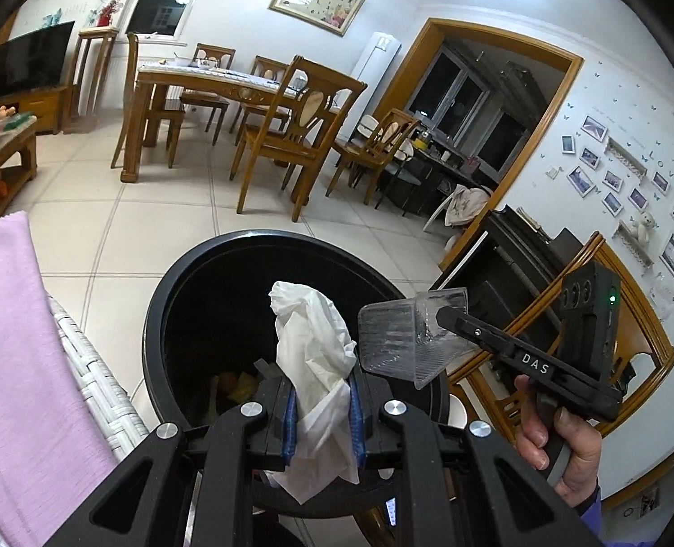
From the lens, the surface at (159, 124) is about 1.8 m away.
From the viewpoint of this photo, the surface at (271, 162) is 2.5 m away.
Out of the surface at (424, 247) and the surface at (481, 90), the one further from the camera is the surface at (481, 90).
